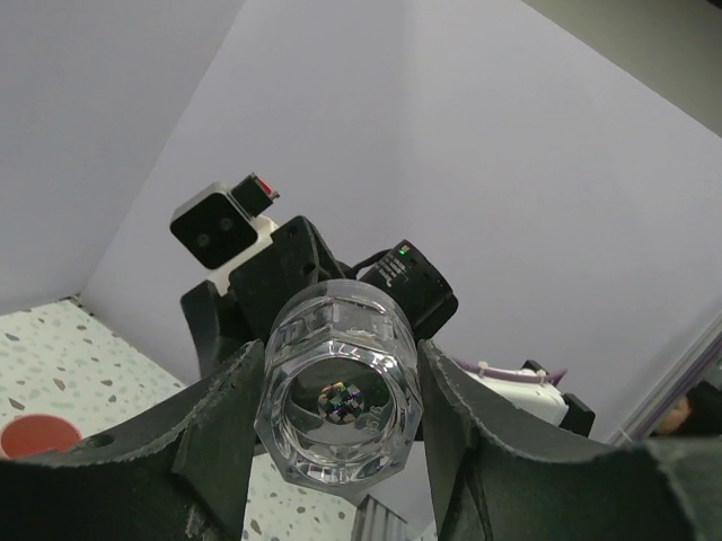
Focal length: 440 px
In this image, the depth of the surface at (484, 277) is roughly 31.6 inches.
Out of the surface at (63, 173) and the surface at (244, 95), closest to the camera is the surface at (63, 173).
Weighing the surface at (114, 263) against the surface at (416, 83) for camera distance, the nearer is the surface at (416, 83).
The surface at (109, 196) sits 31.9 inches from the camera.
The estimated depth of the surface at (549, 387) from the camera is 19.3 inches.
